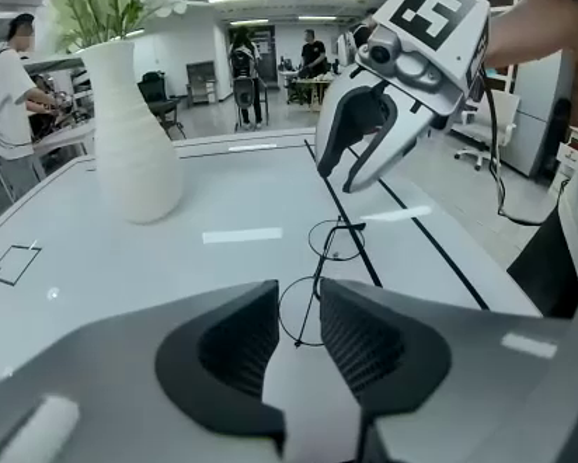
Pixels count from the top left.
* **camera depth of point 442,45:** 8.7 centimetres
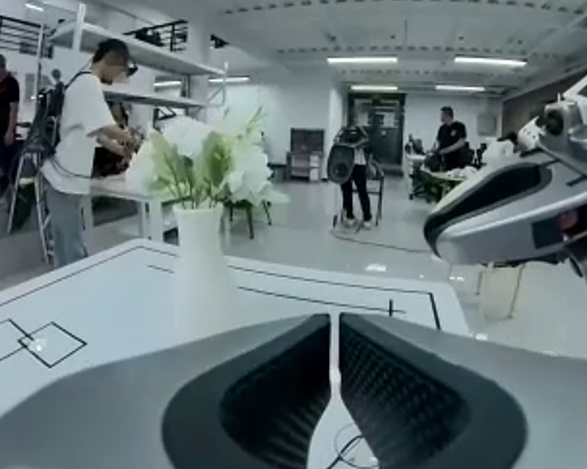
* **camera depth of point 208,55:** 355.7 centimetres
